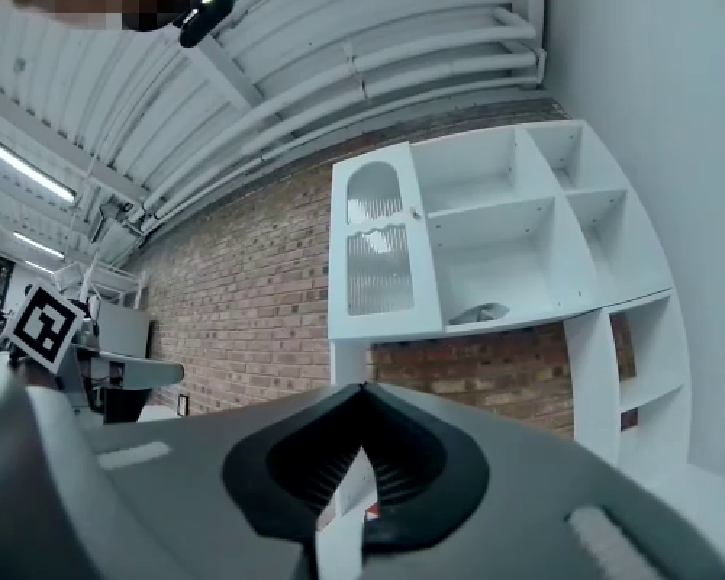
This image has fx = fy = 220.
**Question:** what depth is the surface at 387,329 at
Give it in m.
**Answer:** The depth is 0.530 meters.

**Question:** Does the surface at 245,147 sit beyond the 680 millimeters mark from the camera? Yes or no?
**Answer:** yes

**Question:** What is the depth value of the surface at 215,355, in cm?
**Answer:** Maybe 118.0 centimeters.

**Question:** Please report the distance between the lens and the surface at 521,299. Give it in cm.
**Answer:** 64.0 centimeters from the camera.

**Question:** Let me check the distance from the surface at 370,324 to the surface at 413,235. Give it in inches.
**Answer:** The distance is about 10.2 inches.

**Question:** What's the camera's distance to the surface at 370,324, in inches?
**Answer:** It's roughly 21.6 inches from the lens.

